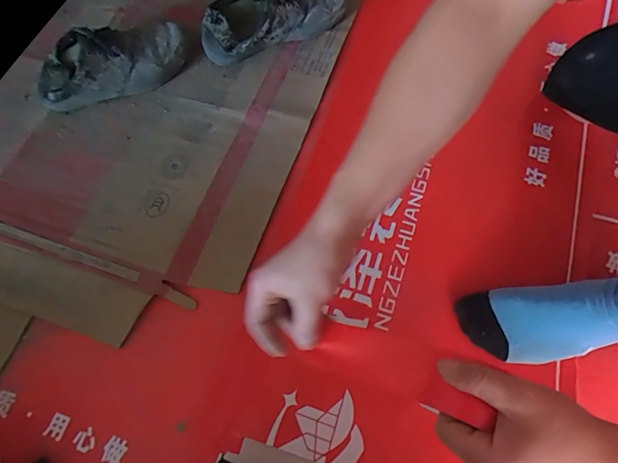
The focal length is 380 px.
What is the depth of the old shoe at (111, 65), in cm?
62.4
